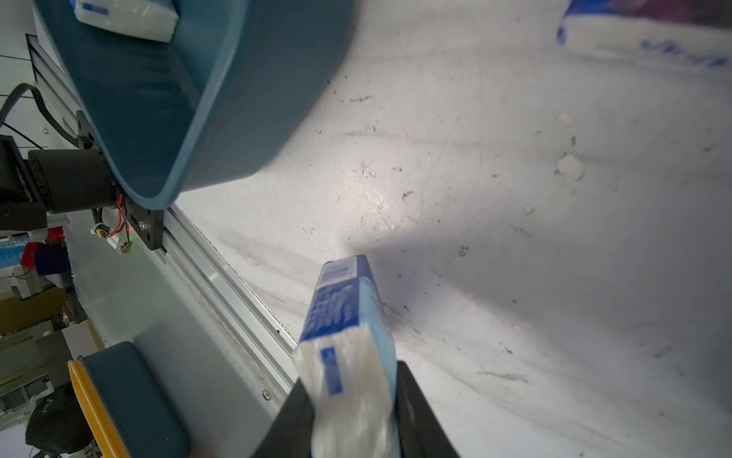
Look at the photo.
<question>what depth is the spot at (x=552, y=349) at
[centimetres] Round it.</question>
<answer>approximately 11 centimetres</answer>
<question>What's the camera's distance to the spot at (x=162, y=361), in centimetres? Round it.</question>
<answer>approximately 39 centimetres</answer>
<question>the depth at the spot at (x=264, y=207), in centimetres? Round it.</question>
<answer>approximately 19 centimetres</answer>
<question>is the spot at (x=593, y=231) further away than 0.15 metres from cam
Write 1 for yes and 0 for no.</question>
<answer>0</answer>
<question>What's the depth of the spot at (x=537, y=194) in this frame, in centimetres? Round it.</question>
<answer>approximately 10 centimetres</answer>
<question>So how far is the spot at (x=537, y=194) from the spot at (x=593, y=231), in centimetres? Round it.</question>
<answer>approximately 2 centimetres</answer>
